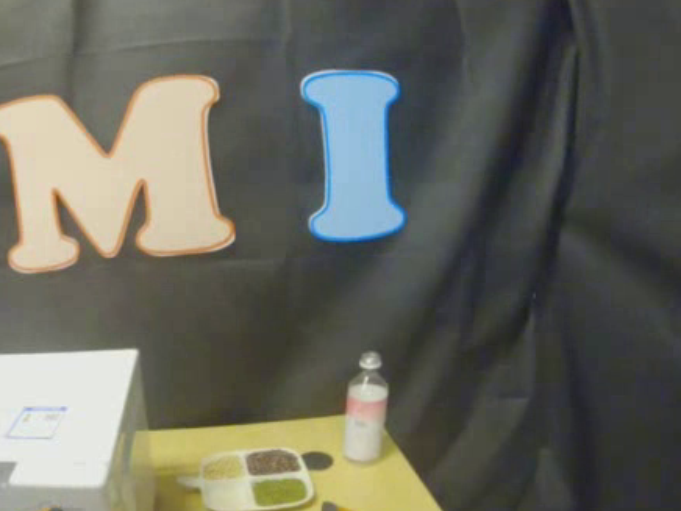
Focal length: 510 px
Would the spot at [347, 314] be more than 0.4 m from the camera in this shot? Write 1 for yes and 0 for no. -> 1
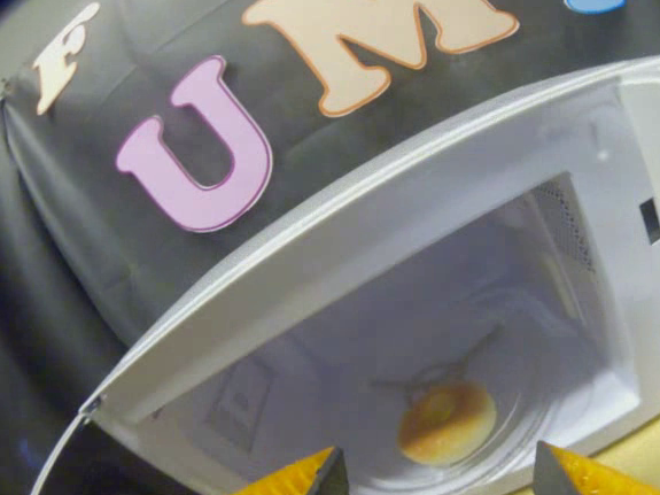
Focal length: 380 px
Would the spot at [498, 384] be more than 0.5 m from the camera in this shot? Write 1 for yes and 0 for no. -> 0
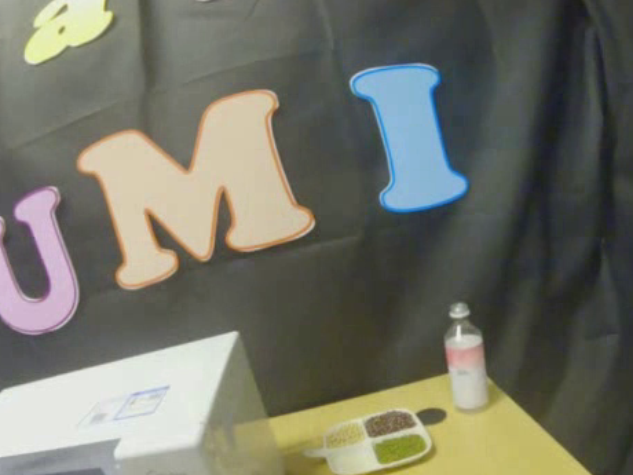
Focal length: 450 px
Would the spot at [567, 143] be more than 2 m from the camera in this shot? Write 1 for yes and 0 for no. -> 0
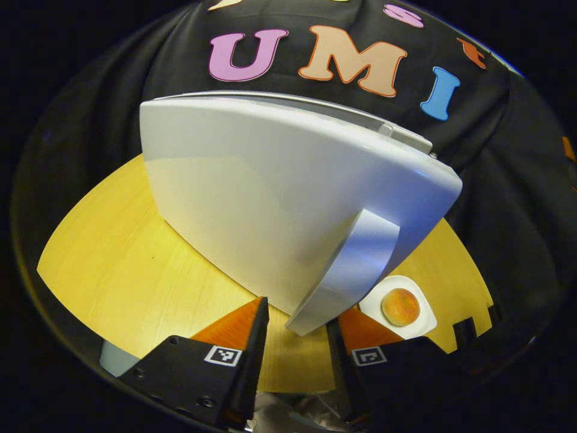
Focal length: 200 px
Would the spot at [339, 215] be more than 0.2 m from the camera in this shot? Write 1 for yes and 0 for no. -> 0
